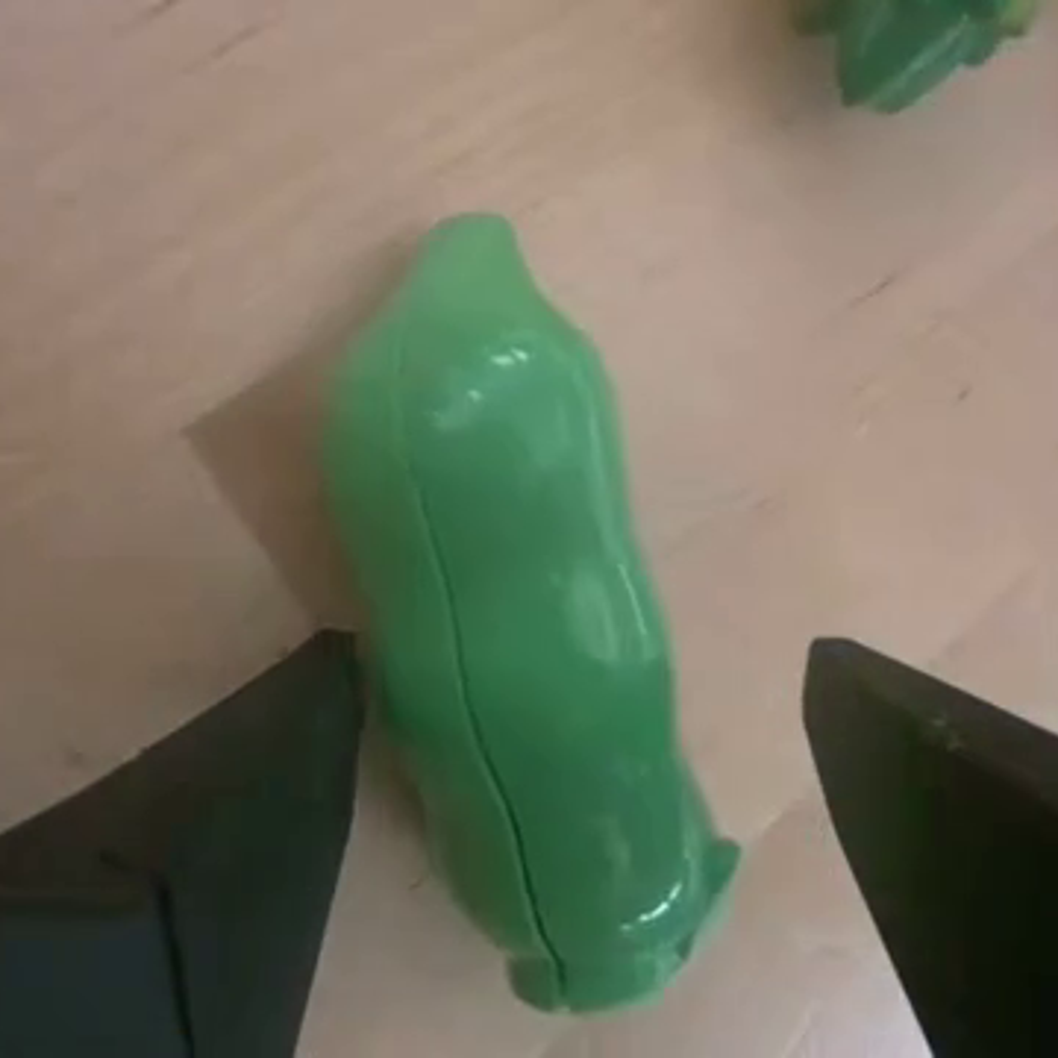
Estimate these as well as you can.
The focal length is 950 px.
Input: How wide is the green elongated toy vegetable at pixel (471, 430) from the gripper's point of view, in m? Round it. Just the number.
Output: 0.03
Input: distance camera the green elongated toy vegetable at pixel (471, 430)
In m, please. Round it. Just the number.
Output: 0.08
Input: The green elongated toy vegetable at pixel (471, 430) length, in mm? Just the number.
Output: 79
